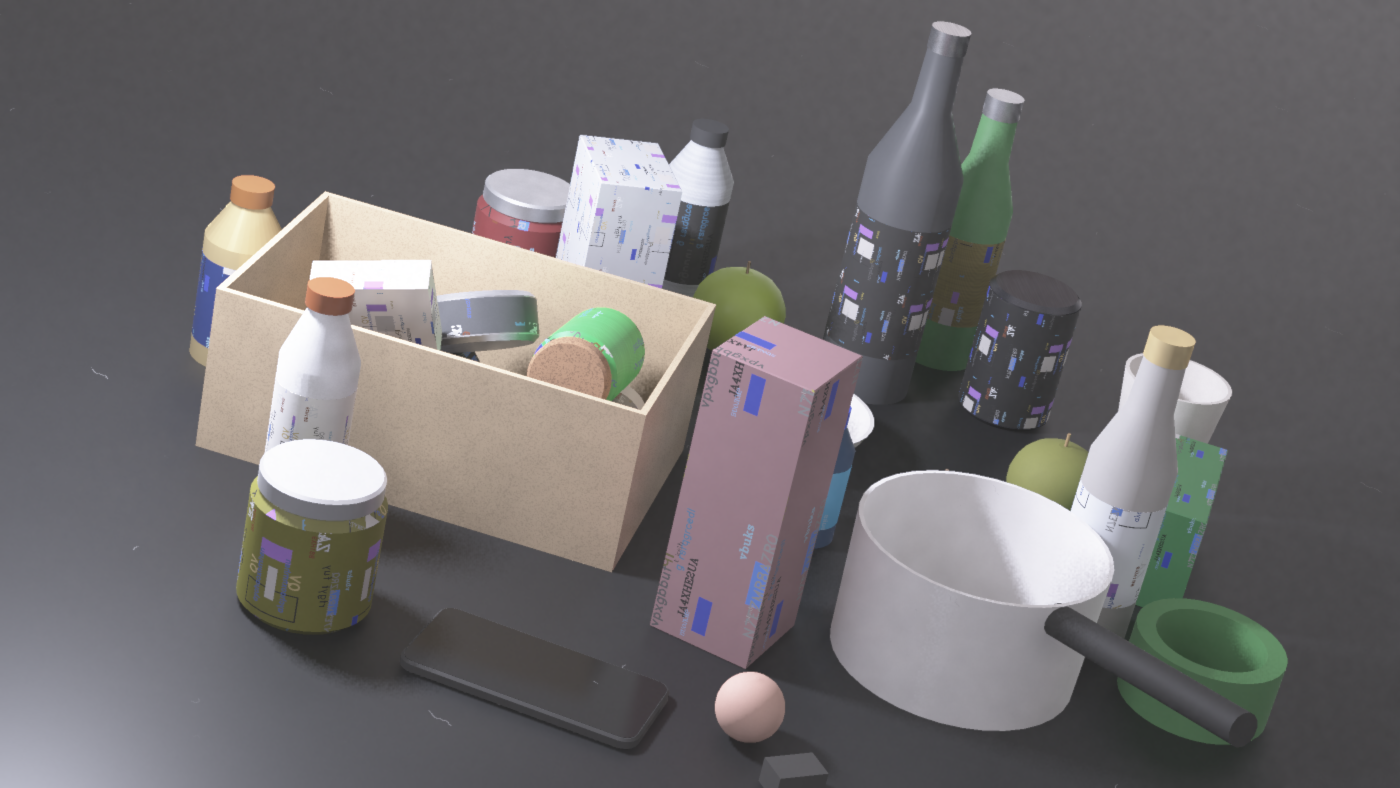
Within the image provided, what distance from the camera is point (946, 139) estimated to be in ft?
6.512

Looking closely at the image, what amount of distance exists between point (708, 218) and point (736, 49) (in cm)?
67.2

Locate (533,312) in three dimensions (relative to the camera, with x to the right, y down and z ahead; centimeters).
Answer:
(-11.6, -5.7, 182.5)

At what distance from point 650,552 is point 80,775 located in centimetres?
47.3

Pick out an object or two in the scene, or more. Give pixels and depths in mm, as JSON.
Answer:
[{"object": "phone", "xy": [536, 678], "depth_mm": 1602}]

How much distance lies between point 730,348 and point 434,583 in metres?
0.254

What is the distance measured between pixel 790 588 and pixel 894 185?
41.5cm

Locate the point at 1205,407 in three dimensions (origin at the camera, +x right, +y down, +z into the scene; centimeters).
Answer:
(37.7, 1.0, 195.4)

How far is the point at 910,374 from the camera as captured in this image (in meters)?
2.075

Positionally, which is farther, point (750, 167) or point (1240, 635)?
point (750, 167)

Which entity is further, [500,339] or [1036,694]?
[500,339]

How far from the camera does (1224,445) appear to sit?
6.984 feet

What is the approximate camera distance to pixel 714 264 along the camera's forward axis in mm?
2170

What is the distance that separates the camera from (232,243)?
1.851m

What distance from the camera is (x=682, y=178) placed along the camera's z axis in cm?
212.4

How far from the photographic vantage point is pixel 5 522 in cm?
165.3

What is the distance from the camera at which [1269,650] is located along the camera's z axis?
173.8cm

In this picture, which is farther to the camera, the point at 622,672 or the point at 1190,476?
the point at 1190,476
